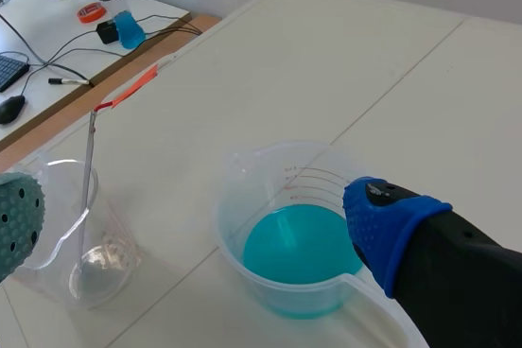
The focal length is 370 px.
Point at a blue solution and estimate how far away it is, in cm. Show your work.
Position in the image: (130, 34)
Opposite edges: (118, 36), (137, 23)
Size in the image = √((137 − 118)² + (36 − 23)²) = 23 px
Real size ≈ 5.9 cm
Depth = focal length × real size / size in the image = 370 × 5.9 / 23 = 94.9 cm
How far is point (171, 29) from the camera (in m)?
0.992
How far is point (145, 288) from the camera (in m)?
0.299
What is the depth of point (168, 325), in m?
0.276
